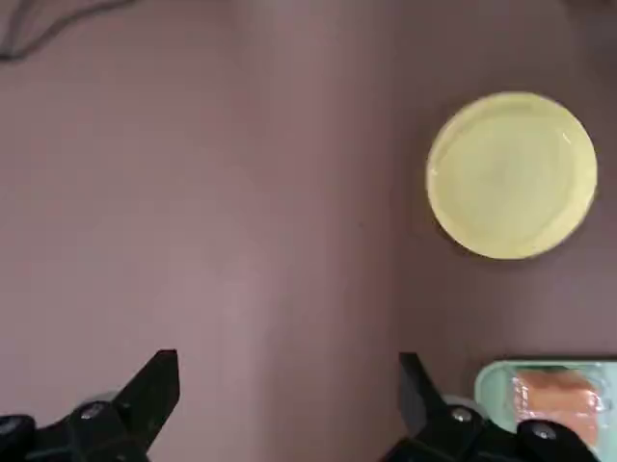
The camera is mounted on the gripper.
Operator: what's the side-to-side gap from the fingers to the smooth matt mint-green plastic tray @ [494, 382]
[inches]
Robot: My estimate is 9.1 in to the right.
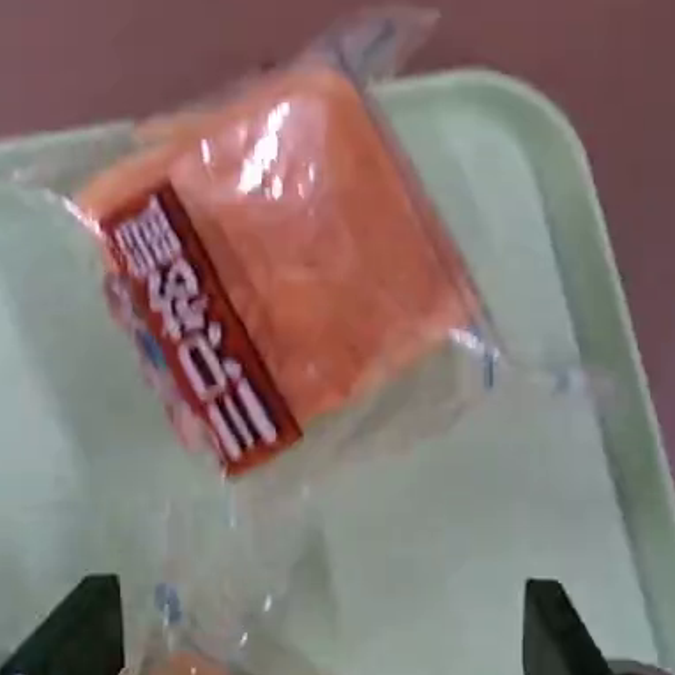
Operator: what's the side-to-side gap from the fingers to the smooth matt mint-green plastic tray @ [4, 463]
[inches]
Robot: My estimate is 3.5 in to the left.
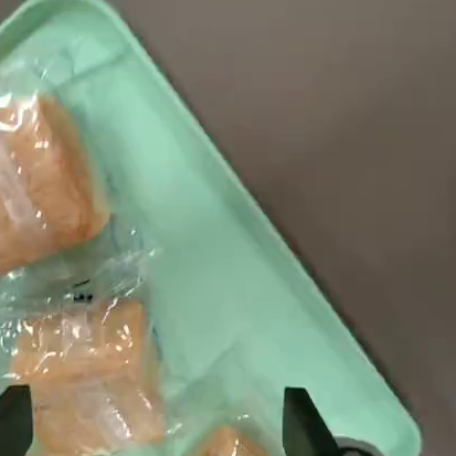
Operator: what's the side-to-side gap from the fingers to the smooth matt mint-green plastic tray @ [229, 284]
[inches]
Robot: My estimate is 1.4 in to the right.
